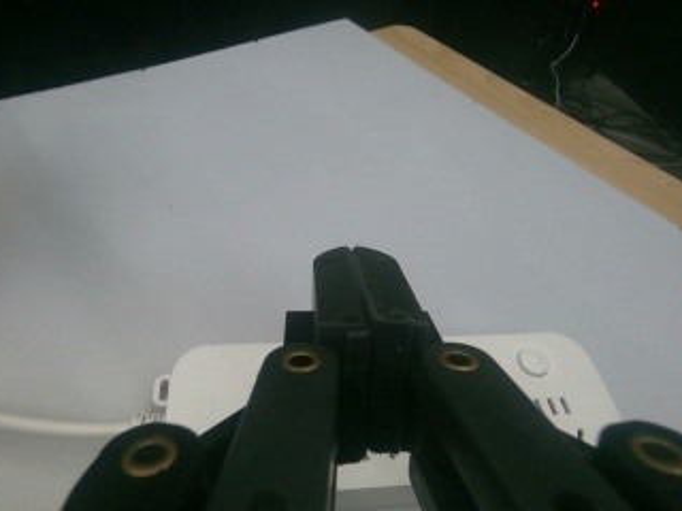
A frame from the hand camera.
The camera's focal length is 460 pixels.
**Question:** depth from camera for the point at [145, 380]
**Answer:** 0.230 m

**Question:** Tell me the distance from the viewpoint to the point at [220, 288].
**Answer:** 0.276 m

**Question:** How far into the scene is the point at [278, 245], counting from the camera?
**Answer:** 0.306 m

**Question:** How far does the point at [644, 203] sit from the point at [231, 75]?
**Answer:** 0.390 m

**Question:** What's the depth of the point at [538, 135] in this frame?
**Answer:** 0.467 m

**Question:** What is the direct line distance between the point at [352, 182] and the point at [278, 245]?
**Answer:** 0.092 m

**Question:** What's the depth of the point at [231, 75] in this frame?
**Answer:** 0.450 m

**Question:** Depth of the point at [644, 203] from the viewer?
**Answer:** 0.413 m

